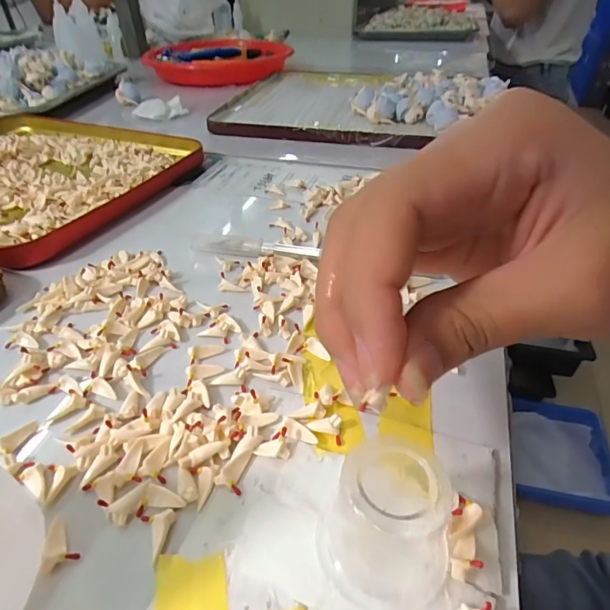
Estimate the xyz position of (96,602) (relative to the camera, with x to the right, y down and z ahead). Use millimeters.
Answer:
(-60, 86, 124)

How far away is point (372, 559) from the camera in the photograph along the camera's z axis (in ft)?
0.41

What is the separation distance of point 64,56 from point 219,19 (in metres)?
0.49

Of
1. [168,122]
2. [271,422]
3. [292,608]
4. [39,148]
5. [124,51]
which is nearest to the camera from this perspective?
[292,608]

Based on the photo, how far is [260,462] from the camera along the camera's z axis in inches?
6.03

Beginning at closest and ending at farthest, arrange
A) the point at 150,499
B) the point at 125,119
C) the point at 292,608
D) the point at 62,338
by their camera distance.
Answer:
the point at 292,608
the point at 150,499
the point at 62,338
the point at 125,119

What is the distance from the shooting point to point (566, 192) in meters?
0.10

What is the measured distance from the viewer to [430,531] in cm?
13.0

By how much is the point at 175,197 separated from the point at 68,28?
0.65 meters

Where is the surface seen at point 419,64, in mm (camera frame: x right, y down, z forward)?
(235, -496, 884)

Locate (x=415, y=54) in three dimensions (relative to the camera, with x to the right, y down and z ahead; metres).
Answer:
(0.219, -0.497, 0.850)

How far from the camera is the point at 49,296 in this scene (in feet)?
0.74

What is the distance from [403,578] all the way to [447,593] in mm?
12

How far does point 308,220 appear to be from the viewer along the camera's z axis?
0.972 ft

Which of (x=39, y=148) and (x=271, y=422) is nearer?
(x=271, y=422)

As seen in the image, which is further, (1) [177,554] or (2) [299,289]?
(2) [299,289]

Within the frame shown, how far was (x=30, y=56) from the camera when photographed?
54.5 centimetres

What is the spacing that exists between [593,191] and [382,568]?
4.53 inches

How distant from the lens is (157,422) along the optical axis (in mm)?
167

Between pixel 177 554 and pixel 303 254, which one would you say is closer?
pixel 177 554

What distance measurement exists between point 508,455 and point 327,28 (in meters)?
1.22

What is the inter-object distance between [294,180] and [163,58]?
42.5 cm

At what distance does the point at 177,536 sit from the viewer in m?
0.14
